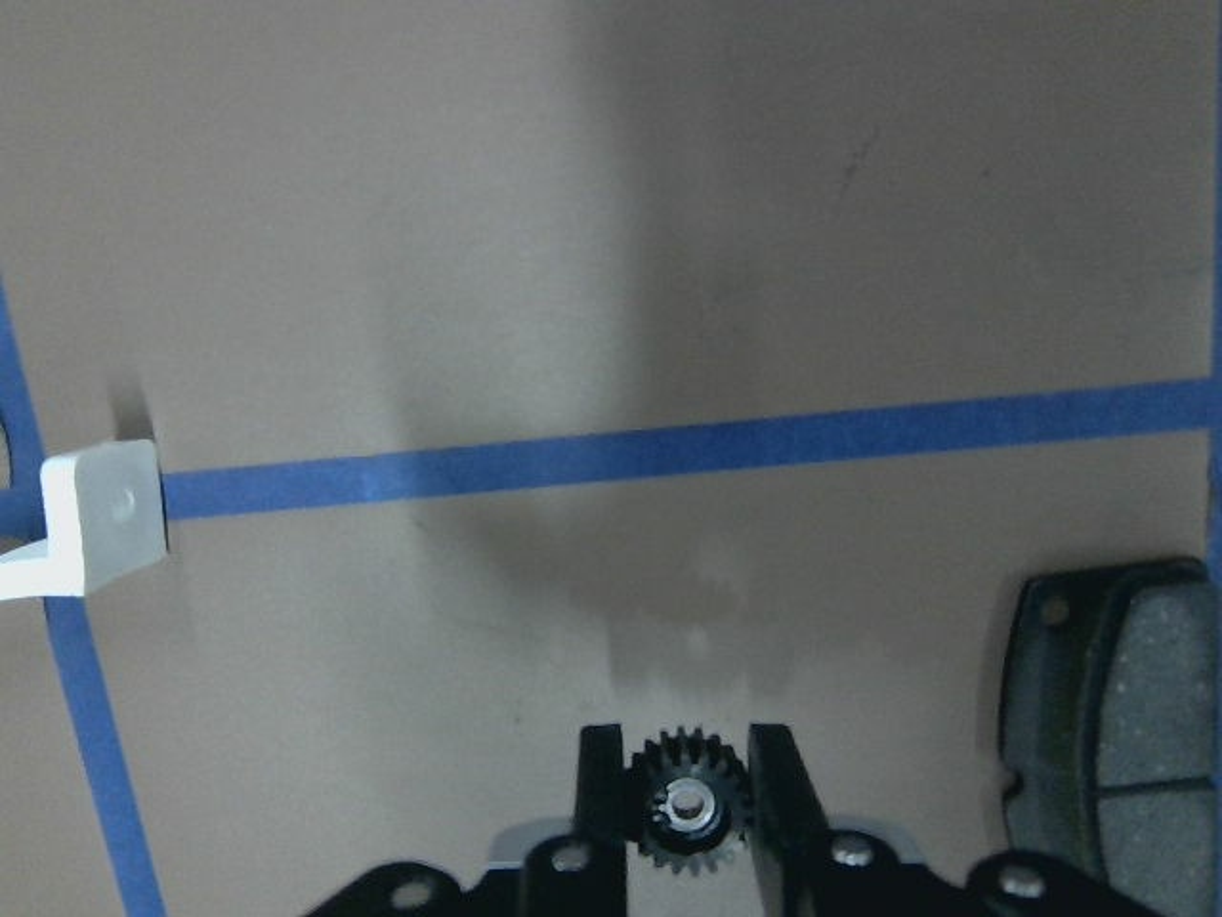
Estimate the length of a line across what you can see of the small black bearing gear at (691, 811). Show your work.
True size: about 2.4 cm
Edges: (691, 732), (691, 872)
Size in the image = 872 - 732 = 140 px
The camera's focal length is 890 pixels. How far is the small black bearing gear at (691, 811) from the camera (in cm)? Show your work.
Distance from the camera = focal length * true size / size in the image = 890 * 2.4 / 140 = 15.3 cm
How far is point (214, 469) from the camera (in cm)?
18.1
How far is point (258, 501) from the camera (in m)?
0.182
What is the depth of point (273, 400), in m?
0.177
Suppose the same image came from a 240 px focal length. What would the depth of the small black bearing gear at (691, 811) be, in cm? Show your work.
Distance from the camera = focal length * true size / size in the image = 240 * 2.4 / 140 = 4.1 cm
